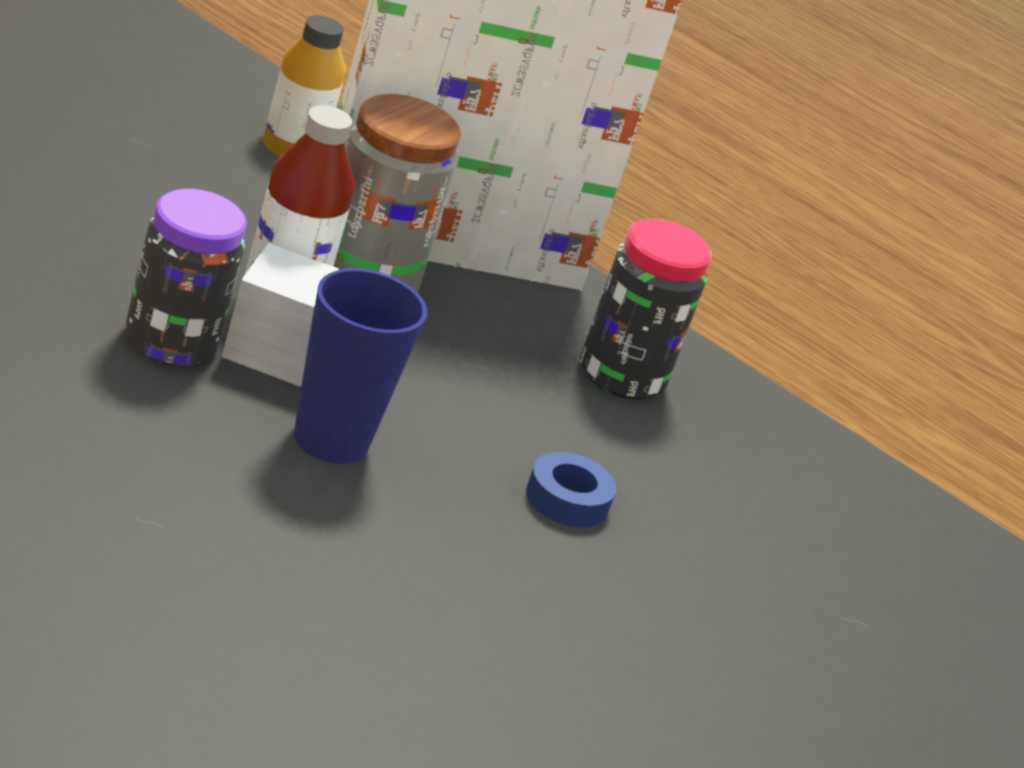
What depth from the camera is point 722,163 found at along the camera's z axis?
4068 mm

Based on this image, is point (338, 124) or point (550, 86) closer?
point (338, 124)

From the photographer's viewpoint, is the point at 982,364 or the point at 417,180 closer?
the point at 417,180

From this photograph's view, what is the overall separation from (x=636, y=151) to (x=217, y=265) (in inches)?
93.74

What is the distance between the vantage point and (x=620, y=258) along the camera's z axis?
1.82 metres

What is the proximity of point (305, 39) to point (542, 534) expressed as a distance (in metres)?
0.49

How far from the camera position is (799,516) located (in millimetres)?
1792

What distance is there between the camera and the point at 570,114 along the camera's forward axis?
1.88m

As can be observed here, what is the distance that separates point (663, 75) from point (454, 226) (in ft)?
7.89

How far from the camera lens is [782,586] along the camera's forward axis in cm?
171.6

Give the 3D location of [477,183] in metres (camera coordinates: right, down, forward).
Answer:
(-0.026, -0.149, 1.904)

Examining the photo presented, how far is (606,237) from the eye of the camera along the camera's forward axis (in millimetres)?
3761

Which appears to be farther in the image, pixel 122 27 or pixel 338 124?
pixel 122 27

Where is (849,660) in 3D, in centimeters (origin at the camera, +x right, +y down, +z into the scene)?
(21.9, 18.0, 166.8)

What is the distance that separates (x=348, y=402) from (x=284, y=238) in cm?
16.6

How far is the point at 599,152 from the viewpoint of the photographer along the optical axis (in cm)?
189.9

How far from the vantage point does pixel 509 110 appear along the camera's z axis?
187.2cm
